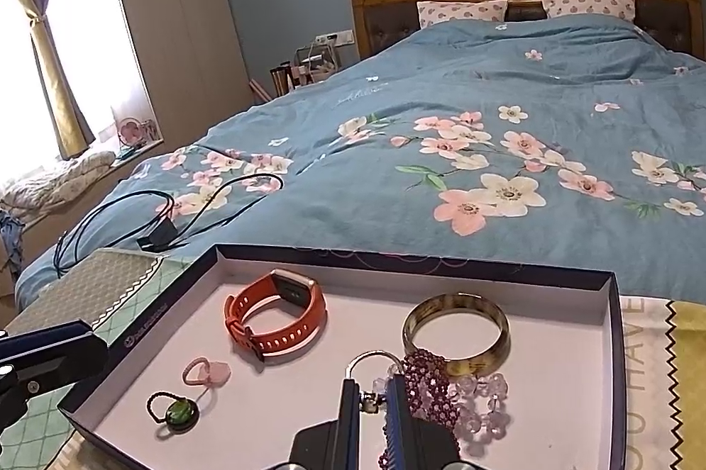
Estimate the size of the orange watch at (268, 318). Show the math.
Real size: about 6.5 cm
Endpoints: (233, 340), (320, 287)
Apparent size = sqrt((320 - 233)^2 + (340 - 287)^2) = 102 px
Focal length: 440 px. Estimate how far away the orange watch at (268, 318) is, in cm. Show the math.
Distance from the camera = focal length * real size / apparent size = 440 * 6.5 / 102 = 28.0 cm
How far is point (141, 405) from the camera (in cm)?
24.9
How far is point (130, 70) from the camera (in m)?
1.984
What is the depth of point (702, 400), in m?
0.173
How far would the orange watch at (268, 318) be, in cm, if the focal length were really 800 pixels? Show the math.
Distance from the camera = focal length * real size / apparent size = 800 * 6.5 / 102 = 51.0 cm
